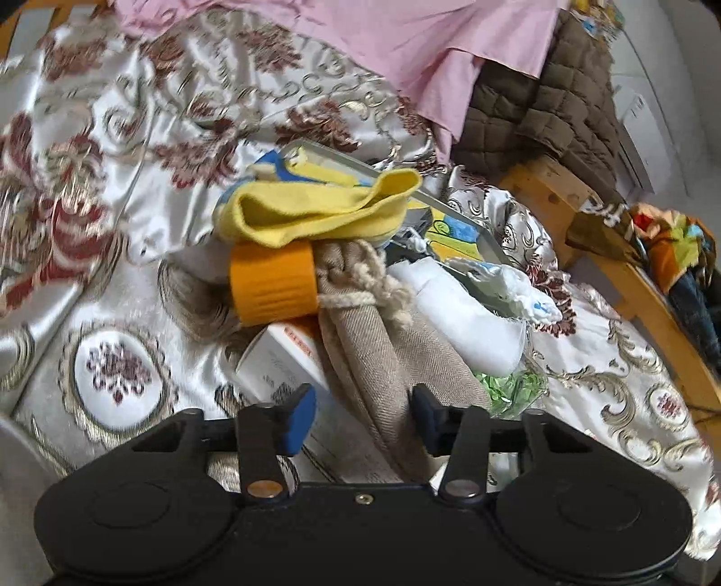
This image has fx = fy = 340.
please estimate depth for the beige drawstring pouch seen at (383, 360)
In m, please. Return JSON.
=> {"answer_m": 0.157}
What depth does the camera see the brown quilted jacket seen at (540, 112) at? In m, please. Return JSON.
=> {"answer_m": 0.651}
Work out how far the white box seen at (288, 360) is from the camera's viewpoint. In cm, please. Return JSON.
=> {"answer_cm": 17.1}
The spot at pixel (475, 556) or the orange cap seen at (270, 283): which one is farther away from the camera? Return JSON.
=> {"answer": "orange cap seen at (270, 283)"}
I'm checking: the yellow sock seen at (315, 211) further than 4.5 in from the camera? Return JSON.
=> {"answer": true}
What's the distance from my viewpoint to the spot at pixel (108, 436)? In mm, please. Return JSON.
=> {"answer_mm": 106}
